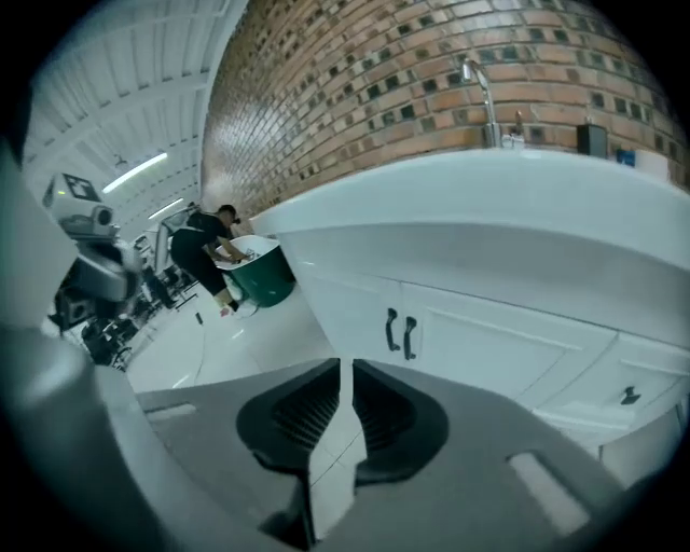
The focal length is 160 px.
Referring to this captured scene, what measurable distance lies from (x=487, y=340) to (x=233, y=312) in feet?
6.722

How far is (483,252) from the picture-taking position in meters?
0.128

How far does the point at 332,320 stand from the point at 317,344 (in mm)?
609

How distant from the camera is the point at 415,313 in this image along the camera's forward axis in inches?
9.30

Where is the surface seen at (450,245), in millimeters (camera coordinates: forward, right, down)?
(149, 106, -32)

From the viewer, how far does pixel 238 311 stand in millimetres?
1539

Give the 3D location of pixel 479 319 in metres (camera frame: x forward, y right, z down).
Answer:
(0.165, 0.163, 0.054)

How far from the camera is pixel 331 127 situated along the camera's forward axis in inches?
22.73

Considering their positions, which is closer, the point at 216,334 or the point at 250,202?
the point at 216,334

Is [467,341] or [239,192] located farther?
[239,192]

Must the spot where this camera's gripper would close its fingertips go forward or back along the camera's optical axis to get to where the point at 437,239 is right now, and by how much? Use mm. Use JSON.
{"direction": "forward", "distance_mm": 49}

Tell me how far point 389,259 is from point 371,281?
0.064 metres

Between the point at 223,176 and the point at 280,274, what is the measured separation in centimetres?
178.0

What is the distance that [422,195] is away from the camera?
108 mm

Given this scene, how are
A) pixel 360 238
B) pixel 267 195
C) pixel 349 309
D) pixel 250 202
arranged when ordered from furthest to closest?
1. pixel 250 202
2. pixel 267 195
3. pixel 349 309
4. pixel 360 238

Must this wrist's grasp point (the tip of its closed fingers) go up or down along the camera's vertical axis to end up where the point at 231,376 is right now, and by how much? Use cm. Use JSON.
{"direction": "down", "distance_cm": 64.6}

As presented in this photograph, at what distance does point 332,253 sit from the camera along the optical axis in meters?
0.298

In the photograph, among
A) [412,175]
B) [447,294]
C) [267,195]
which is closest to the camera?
[412,175]

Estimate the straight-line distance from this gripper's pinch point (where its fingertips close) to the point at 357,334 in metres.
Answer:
0.338

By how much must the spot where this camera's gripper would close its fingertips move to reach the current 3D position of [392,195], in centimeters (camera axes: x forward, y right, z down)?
(1.7, 4.5, -11.9)

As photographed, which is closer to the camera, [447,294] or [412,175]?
[412,175]

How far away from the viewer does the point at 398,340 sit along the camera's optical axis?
1.004 feet

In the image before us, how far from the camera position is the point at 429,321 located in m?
0.225

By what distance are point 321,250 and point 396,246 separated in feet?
0.539

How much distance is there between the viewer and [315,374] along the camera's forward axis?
83 mm

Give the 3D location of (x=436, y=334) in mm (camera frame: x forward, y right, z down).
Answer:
(229, 140, 92)

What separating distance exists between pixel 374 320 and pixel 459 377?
203 millimetres
